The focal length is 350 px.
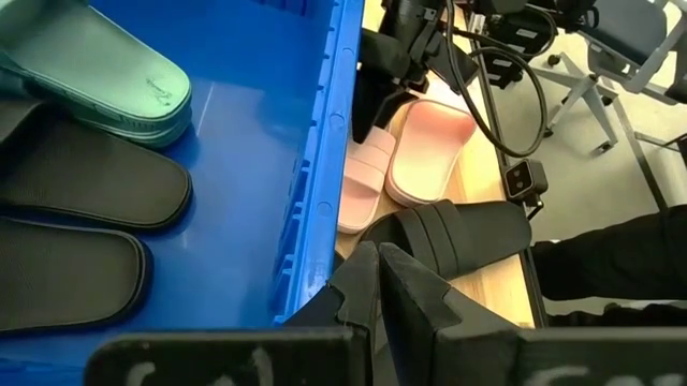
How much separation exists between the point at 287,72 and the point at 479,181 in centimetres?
31.0

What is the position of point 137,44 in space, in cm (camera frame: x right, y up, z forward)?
(-21.7, 15.8, 35.8)

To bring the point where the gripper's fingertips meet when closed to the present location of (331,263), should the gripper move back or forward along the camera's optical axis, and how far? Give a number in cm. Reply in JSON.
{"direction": "forward", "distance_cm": 7.9}

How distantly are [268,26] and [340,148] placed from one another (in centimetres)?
37.7

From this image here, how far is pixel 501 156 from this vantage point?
52.1 cm

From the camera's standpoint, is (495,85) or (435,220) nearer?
(435,220)

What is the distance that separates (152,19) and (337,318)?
55.0 centimetres

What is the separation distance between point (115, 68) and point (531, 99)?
7.046 ft

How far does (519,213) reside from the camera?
0.452 metres

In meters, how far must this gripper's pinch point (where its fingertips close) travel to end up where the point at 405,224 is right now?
0.278

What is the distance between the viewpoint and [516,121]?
74.28 inches

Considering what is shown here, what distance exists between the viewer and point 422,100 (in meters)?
0.464

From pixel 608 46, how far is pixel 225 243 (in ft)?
6.008

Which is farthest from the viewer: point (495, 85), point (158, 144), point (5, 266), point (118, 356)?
point (495, 85)

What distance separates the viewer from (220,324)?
33.5 centimetres

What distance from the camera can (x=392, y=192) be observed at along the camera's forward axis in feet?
1.412

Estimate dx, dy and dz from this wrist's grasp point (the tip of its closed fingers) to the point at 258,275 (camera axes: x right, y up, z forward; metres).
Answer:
(-0.103, -0.063, 0.254)

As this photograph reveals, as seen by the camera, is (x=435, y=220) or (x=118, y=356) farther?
(x=435, y=220)

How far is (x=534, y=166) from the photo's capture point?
0.464 m

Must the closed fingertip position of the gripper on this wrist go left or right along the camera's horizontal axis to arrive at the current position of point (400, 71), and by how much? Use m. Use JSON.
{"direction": "right", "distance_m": 0.038}

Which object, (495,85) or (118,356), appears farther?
(495,85)

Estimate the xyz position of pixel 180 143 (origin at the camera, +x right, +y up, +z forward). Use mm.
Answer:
(-192, 62, 401)

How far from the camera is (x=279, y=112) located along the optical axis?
453 millimetres

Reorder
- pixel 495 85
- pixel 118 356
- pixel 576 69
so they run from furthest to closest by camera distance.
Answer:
pixel 576 69
pixel 495 85
pixel 118 356

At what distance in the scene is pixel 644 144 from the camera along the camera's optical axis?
2073mm

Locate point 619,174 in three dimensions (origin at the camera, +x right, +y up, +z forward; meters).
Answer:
(1.520, 0.124, 1.912)

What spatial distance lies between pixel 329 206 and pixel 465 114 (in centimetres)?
33.1
